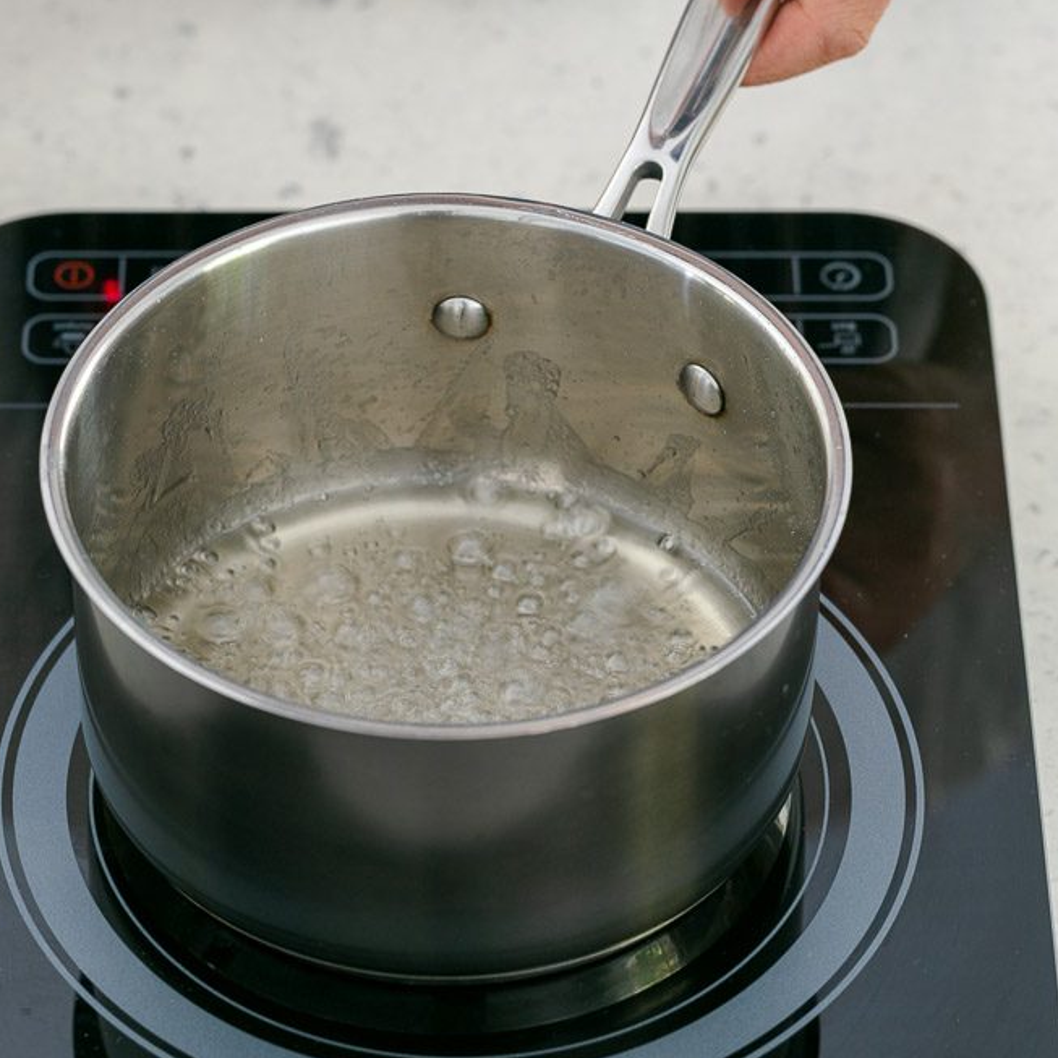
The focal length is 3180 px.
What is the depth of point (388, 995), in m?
0.68
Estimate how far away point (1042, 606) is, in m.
0.78
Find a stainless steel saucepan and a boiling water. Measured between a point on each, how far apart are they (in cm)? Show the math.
Stainless steel saucepan: pixel (454, 559), depth ≈ 79.7 cm
Boiling water: pixel (446, 605), depth ≈ 78.0 cm
Gap in the image plane ≈ 1.1 cm
Depth gap = 79.7 − 78.0 = 1.7 cm
Total distance = √(gap in the image plane² + depth gap²) = √(1.1² + 1.7²) = 2.0 cm
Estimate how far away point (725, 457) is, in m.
0.77
